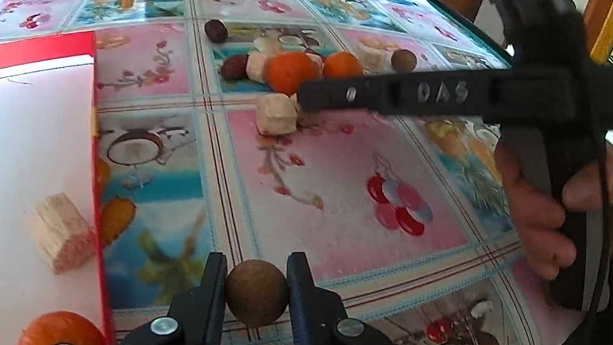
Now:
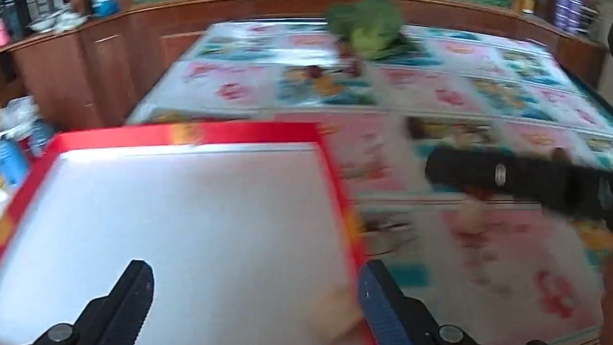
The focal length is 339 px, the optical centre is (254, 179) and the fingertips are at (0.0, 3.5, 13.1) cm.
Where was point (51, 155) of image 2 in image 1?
out of view
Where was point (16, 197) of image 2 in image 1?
out of view
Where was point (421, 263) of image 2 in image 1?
[196, 170]
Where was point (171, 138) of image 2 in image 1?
out of view
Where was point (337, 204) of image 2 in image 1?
[94, 112]
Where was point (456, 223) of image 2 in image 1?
[250, 124]
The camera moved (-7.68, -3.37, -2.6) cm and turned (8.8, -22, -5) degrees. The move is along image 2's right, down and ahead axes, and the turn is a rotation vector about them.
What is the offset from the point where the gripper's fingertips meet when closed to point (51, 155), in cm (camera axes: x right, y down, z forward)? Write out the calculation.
Match in image 1: out of view, so can't triangulate
Estimated depth ≈ 28.6 cm
Right of the camera ≈ -19.6 cm
Down from the camera ≈ -2.3 cm
Offset = (right, down, depth) - fingertips = (-19.6, -2.3, 28.6) - (0.0, 3.5, 13.1) = (-19.6, -5.8, 15.5) cm
Between the fingers? no
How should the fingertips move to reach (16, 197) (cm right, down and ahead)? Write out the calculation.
Match in image 1: out of view, so can't triangulate
Estimated depth ≈ 23.0 cm
Right of the camera ≈ -19.6 cm
Down from the camera ≈ 1.5 cm
Offset = (right, down, depth) - fingertips = (-19.6, 1.5, 23.0) - (0.0, 3.5, 13.1) = (-19.6, -2.0, 9.9) cm
Between the fingers? no
